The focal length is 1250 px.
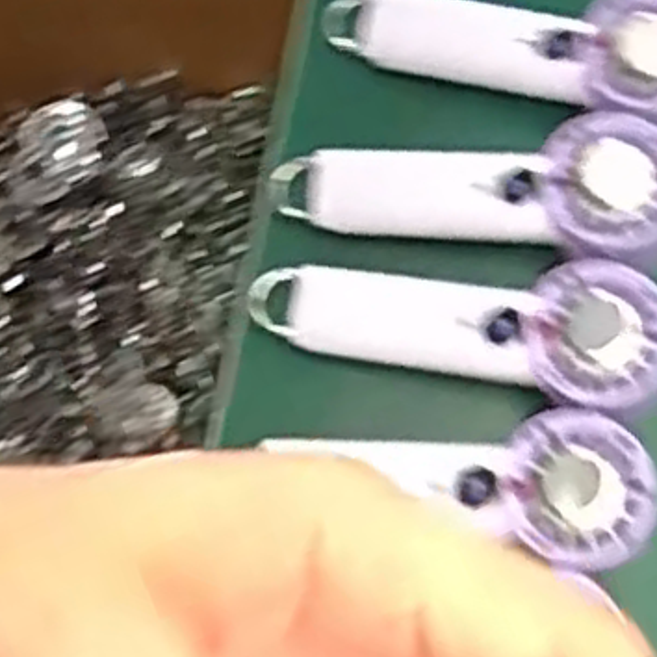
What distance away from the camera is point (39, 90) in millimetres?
1337

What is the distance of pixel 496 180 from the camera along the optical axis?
59.6cm

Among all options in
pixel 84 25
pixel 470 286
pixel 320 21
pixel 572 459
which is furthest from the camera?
pixel 84 25

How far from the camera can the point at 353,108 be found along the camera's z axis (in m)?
0.653

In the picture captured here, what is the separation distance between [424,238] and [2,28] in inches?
30.02

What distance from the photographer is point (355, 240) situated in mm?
627

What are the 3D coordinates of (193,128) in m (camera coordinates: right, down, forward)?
(-0.146, -0.216, 1.355)

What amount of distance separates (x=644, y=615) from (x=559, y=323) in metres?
0.366

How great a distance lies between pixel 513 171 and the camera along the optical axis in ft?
1.956

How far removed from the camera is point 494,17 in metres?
0.627

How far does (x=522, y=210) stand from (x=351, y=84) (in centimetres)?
12.4

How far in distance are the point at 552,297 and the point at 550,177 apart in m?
0.061

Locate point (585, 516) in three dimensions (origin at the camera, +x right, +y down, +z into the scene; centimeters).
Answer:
(10.8, 7.9, 52.8)

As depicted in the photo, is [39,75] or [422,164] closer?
[422,164]

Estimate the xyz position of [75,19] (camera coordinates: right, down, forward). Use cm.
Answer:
(-25.0, -30.5, 123.2)

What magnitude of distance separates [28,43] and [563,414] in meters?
0.883

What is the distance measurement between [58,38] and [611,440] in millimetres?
891

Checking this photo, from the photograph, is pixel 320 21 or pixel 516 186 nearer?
pixel 516 186

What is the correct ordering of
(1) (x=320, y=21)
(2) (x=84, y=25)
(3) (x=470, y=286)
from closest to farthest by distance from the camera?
(3) (x=470, y=286), (1) (x=320, y=21), (2) (x=84, y=25)

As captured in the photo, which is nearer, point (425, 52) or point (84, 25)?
point (425, 52)

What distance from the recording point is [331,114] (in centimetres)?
65.0

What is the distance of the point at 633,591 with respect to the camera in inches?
33.81

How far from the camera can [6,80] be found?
51.68 inches
